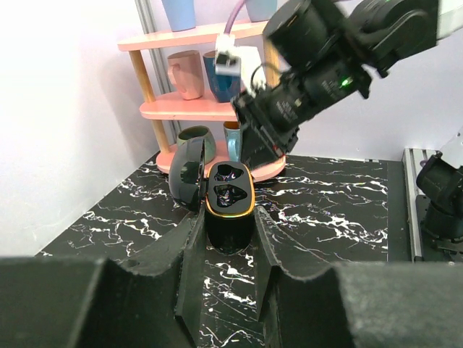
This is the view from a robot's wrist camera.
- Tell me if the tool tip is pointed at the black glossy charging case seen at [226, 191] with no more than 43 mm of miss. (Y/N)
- Y
